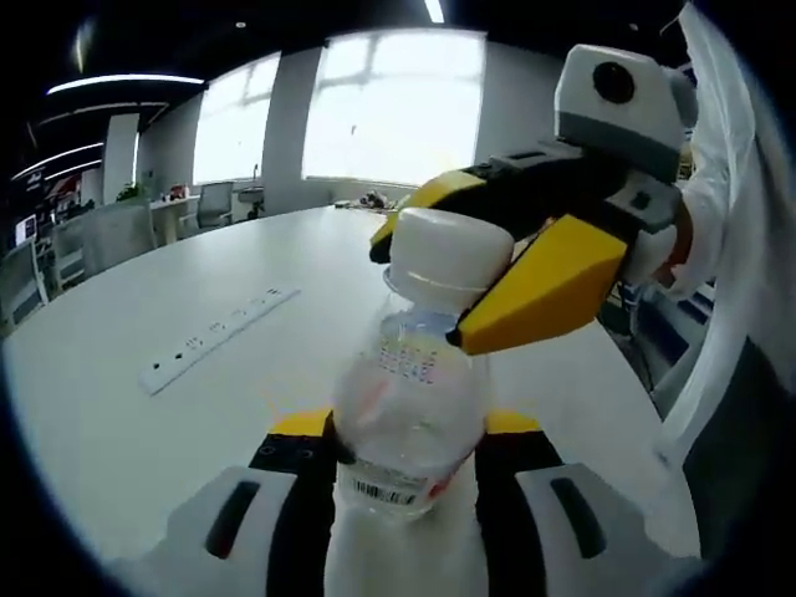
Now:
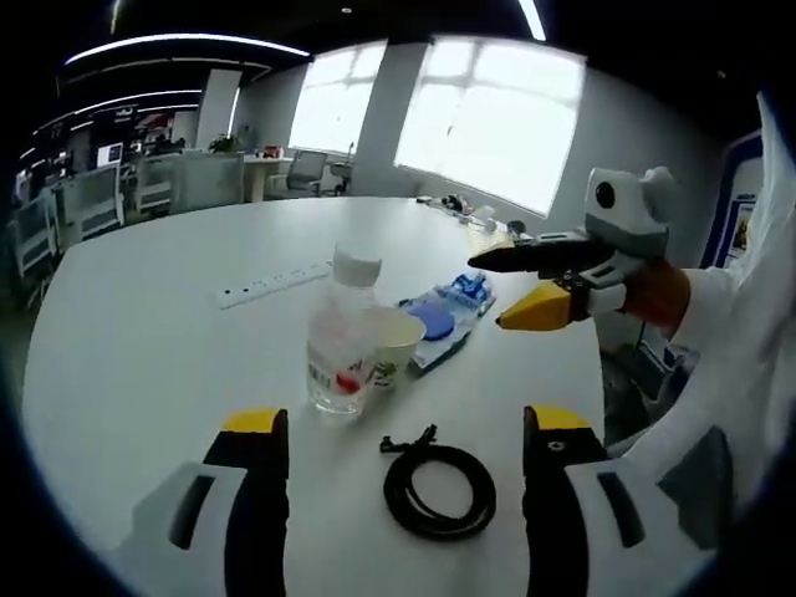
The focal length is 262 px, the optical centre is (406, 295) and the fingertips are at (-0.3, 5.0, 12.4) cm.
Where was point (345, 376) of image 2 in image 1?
[440, 481]
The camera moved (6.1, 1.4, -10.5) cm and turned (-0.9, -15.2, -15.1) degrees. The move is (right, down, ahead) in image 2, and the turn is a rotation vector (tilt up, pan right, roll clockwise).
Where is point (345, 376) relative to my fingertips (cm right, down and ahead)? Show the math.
Match in image 1: (440, 481)
Lens distortion: too large to triangulate
Depth: about 18.6 cm
Right of the camera: about -4.6 cm
Down from the camera: about 6.0 cm
Offset = (right, down, depth) - fingertips = (-4.6, 6.0, 18.6) - (-0.3, 5.0, 12.4) = (-4.3, 1.0, 6.2) cm
Between the fingers? no
